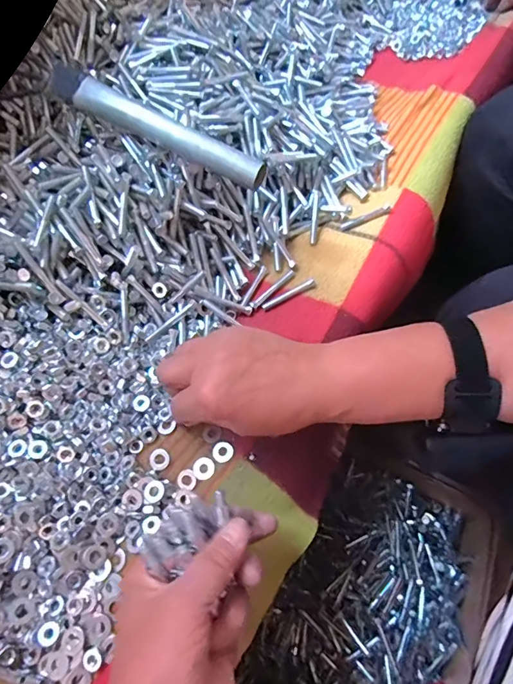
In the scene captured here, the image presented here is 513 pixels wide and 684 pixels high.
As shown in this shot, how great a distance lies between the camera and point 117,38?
0.45 m

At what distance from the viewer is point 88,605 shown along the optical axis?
0.31m

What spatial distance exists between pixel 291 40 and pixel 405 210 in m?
0.27

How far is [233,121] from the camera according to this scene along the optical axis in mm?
430

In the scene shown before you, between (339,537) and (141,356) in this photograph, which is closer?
(141,356)

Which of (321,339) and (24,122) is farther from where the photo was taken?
(24,122)

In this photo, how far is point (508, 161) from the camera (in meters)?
0.47

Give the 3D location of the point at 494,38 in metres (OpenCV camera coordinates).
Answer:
(0.351, -0.448, 0.617)

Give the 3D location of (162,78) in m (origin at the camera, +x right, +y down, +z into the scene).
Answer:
(-0.097, -0.271, 0.430)

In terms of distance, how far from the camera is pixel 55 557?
318 millimetres

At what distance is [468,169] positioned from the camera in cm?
51.2

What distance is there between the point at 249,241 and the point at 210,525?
27.7 cm

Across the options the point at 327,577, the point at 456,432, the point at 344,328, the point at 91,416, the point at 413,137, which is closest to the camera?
the point at 456,432

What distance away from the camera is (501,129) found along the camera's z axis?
47.6 cm

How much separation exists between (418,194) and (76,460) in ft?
1.46

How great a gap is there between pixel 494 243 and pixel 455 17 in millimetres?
371

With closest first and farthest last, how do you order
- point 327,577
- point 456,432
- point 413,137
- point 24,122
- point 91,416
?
point 456,432 → point 91,416 → point 24,122 → point 413,137 → point 327,577

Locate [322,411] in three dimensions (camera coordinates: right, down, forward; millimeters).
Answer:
(47, 50, 300)

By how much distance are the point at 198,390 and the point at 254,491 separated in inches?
4.12

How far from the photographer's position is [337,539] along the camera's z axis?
59.5 cm

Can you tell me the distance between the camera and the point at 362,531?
0.58 metres

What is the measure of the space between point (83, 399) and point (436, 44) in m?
0.68

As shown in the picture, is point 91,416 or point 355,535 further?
point 355,535
